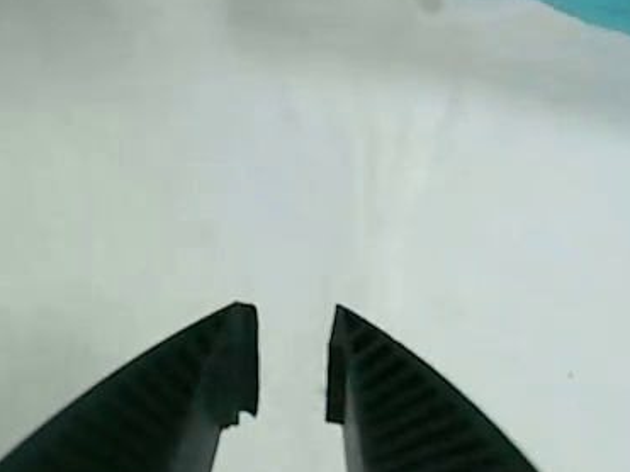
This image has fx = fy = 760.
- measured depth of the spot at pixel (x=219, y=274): 8 inches
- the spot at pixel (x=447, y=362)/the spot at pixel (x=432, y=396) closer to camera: the spot at pixel (x=432, y=396)
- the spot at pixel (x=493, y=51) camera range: 8 inches
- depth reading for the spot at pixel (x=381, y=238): 8 inches
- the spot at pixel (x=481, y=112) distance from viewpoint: 8 inches
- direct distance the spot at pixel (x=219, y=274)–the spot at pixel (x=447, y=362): 3 inches
